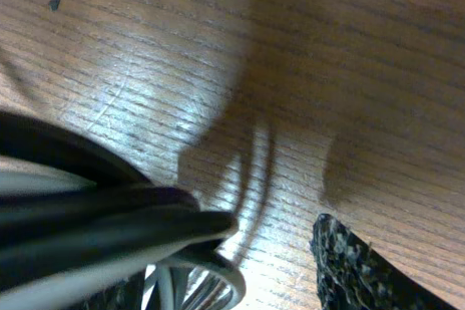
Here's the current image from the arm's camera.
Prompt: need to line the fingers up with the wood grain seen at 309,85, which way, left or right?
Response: right

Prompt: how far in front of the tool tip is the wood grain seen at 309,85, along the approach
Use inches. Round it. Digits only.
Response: 1

